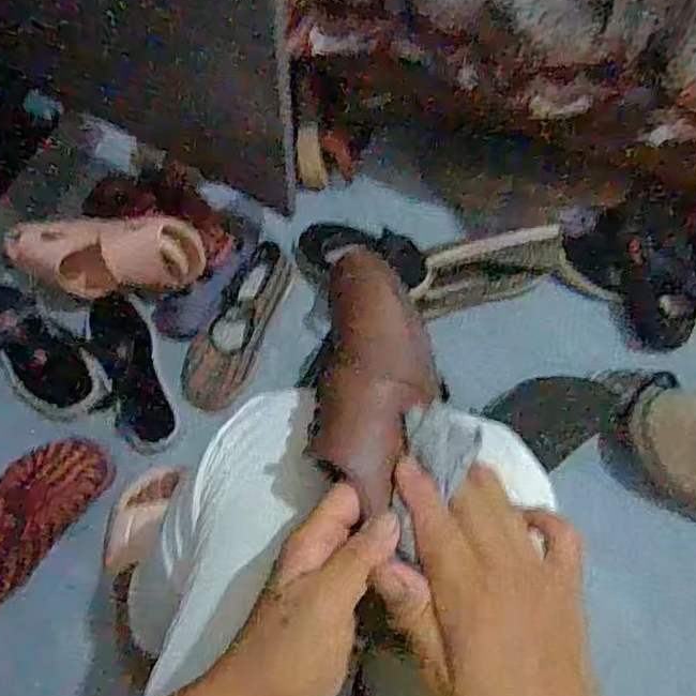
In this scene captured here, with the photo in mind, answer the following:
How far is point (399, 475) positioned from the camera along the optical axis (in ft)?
1.052

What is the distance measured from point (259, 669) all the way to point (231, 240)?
655 mm

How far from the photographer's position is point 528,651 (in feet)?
0.852

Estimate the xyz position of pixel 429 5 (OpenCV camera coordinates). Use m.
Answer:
(0.093, -0.389, 0.723)

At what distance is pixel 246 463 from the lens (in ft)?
1.285

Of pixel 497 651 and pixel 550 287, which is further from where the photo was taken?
pixel 550 287

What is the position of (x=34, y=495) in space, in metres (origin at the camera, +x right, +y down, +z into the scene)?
(-0.354, 0.166, 0.704)

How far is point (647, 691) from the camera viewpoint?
0.728m

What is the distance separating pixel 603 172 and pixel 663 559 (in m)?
0.460

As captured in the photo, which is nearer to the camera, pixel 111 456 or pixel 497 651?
pixel 497 651

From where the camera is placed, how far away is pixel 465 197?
87.4 cm

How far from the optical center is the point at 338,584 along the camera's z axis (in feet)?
0.926

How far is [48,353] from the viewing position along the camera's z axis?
82.1 centimetres

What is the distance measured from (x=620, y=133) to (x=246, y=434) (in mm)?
588

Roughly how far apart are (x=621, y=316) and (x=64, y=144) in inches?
30.17

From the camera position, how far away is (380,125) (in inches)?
33.78

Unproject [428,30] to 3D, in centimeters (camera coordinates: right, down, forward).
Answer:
(9.5, -37.5, 75.0)

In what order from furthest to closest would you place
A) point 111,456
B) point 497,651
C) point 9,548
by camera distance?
point 111,456, point 9,548, point 497,651

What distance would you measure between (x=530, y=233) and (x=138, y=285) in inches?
20.25

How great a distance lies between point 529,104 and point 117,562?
0.722 m

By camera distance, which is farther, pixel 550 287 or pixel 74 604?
pixel 550 287

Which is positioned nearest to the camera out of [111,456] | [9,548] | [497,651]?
[497,651]

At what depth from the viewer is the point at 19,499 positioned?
2.292 ft
